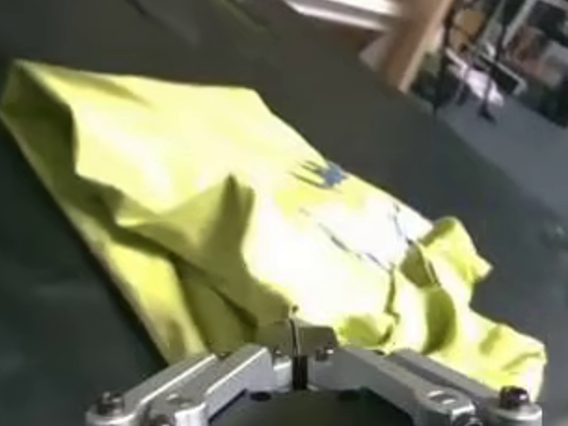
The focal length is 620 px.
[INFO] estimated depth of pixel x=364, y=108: 630 mm
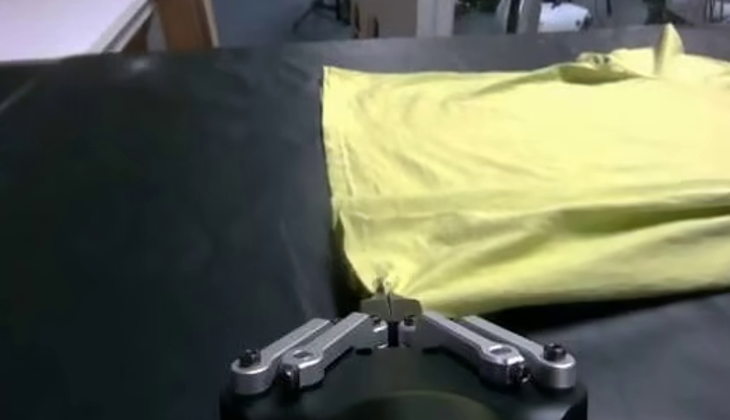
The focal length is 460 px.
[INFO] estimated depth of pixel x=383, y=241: 292 mm
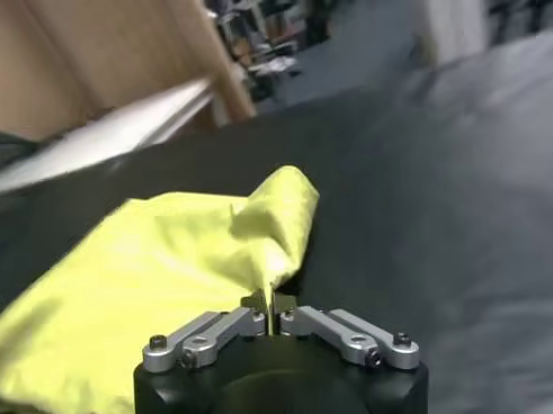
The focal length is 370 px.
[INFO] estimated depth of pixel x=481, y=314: 184 mm
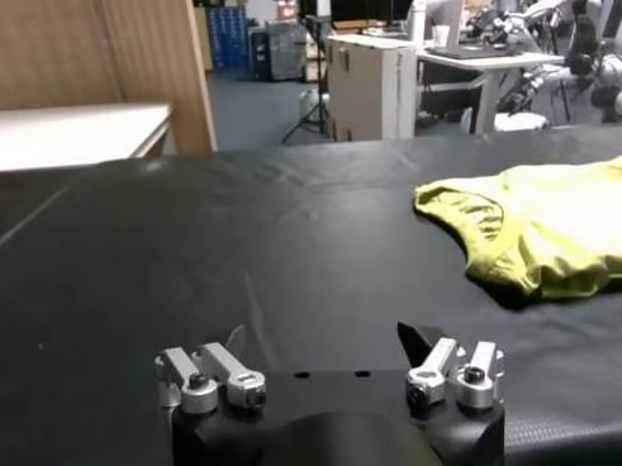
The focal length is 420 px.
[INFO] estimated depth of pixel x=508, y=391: 256 mm
